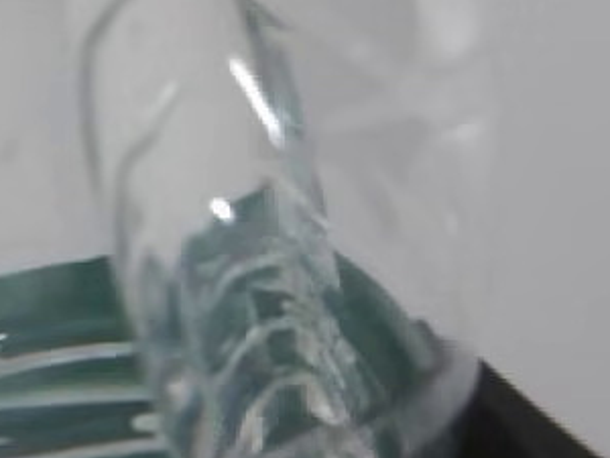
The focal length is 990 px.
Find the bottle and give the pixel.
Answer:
[141, 283]

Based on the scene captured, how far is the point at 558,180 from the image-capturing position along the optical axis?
0.366 metres

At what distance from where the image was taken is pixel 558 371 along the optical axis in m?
0.362

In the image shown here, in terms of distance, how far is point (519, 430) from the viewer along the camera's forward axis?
0.098 meters

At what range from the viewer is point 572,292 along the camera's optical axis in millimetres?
363

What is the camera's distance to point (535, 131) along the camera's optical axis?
14.38 inches

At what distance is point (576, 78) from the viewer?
364 mm

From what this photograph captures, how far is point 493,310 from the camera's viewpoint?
367 millimetres

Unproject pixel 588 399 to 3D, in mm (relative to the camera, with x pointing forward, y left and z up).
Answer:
(360, -96, -58)

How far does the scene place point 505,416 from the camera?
101 millimetres

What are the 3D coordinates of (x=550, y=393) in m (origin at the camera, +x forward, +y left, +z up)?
(0.362, -0.083, -0.056)
